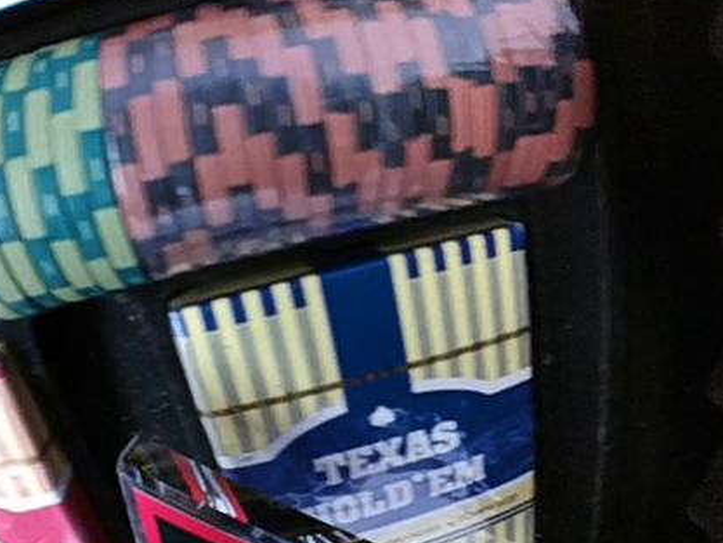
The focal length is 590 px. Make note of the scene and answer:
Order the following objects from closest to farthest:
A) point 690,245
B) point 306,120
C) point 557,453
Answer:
1. point 306,120
2. point 690,245
3. point 557,453

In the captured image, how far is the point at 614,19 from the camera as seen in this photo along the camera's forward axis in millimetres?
83

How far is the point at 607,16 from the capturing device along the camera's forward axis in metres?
0.08

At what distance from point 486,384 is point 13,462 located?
91 millimetres

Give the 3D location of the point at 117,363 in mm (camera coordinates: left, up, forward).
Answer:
(49, -18, 111)

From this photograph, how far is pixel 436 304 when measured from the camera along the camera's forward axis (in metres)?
0.10

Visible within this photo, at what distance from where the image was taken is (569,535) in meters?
0.12

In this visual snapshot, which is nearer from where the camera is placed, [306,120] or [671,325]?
[306,120]

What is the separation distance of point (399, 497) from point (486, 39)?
3.41 inches

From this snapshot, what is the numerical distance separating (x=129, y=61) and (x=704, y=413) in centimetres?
12.3

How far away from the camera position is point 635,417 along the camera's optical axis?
4.18 inches

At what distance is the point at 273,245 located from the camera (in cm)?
8.4

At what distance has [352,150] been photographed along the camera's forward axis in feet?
0.24

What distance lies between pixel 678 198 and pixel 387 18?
58mm

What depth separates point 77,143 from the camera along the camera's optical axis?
0.213 ft

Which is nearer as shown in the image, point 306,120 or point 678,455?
point 306,120

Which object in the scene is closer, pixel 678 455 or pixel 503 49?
pixel 503 49

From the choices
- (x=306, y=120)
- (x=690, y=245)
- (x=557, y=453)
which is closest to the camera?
(x=306, y=120)

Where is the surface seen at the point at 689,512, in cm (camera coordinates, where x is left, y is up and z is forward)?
(-7.9, -5.6, 11.7)

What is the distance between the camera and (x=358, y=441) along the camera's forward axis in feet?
0.35

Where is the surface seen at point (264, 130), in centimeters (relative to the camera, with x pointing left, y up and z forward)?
(1.2, 1.7, 7.1)

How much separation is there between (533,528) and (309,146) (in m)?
0.11

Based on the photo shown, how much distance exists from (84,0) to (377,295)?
0.07 m
